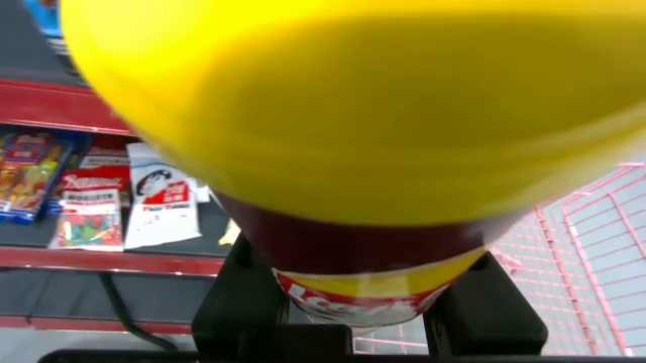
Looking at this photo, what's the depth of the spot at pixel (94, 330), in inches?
37.0 inches.

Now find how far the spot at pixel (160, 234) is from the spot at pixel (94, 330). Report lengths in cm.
53.9 centimetres.

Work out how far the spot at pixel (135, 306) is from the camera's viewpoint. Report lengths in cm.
94.8 centimetres.

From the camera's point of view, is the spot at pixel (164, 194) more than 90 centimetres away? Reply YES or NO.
NO.

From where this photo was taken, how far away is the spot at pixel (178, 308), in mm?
962 millimetres.

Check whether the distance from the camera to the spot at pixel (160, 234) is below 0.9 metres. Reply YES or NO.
YES.

